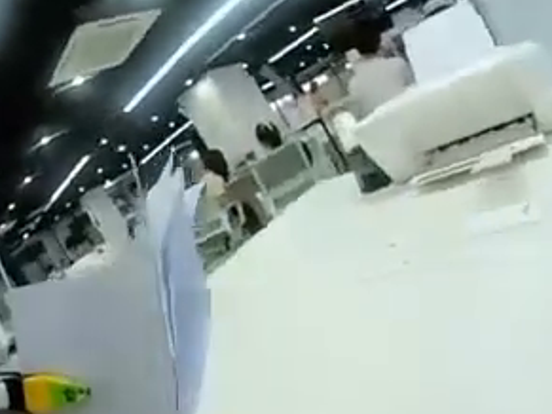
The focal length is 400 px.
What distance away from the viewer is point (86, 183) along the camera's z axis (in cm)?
465.2

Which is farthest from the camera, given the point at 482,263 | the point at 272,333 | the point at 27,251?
the point at 27,251

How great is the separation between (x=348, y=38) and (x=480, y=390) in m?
2.97

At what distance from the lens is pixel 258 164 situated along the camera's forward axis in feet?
9.95

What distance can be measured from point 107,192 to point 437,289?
4869 millimetres

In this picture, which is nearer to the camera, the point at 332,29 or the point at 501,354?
the point at 501,354

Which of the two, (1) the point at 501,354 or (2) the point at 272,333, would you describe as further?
(2) the point at 272,333

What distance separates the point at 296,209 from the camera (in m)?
1.09

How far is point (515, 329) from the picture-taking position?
26.0 centimetres

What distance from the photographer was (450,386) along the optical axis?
246mm

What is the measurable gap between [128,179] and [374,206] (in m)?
4.59

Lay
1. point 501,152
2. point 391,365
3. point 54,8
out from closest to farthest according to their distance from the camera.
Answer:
point 391,365
point 501,152
point 54,8

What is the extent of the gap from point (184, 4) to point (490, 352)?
13.125ft

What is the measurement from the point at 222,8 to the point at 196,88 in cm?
176.0

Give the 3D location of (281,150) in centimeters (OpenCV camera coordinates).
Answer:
(5.1, -41.7, 298.2)

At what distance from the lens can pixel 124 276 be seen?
0.26 metres

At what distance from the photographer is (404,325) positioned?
1.144 ft

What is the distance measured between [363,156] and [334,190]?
0.24 meters

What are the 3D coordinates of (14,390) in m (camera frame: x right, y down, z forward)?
(-0.190, 0.135, 0.227)

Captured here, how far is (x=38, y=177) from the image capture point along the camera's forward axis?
434.5 cm

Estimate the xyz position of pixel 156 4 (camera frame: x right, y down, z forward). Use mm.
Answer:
(-909, -1775, 3026)

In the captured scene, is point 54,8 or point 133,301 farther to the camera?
point 54,8

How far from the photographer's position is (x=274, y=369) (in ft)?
1.29
